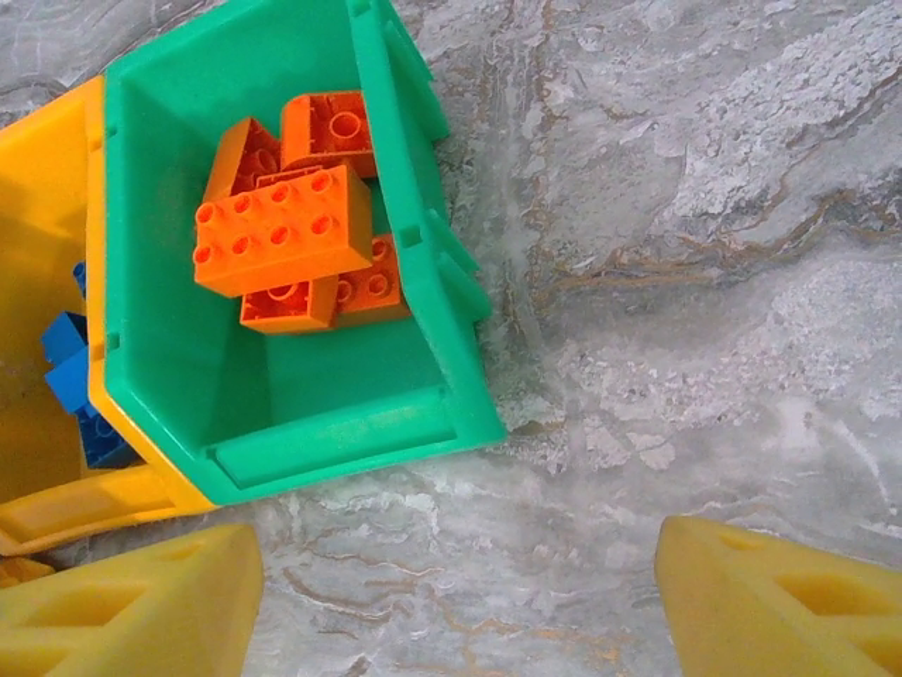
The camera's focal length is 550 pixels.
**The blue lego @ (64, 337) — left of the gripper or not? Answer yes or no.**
Yes

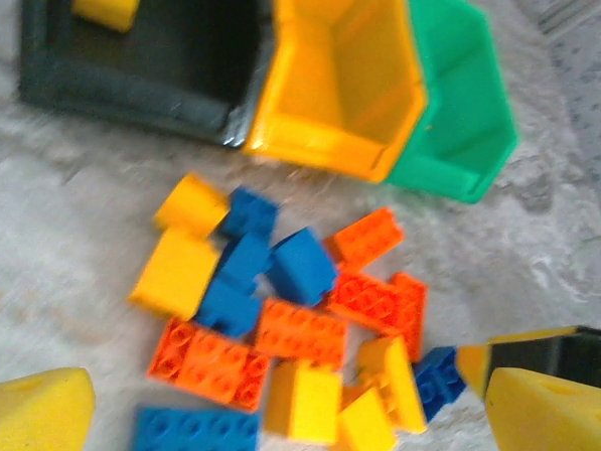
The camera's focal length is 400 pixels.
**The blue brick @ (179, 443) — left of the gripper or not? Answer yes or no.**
Yes

